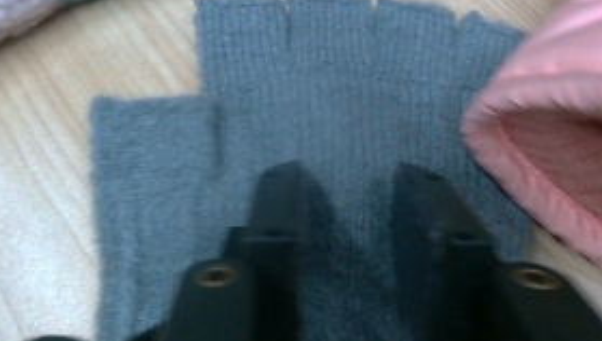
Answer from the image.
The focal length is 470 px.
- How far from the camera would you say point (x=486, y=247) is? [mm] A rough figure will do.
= 69
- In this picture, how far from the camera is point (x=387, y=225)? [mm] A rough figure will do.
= 97
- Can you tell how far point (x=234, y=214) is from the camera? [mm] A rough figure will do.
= 98
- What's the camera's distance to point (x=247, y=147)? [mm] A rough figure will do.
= 102
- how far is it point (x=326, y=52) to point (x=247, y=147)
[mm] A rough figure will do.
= 30
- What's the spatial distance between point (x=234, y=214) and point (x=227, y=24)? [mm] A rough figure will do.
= 47
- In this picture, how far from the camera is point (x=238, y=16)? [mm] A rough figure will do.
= 114
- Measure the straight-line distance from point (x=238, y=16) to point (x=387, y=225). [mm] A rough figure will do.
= 61
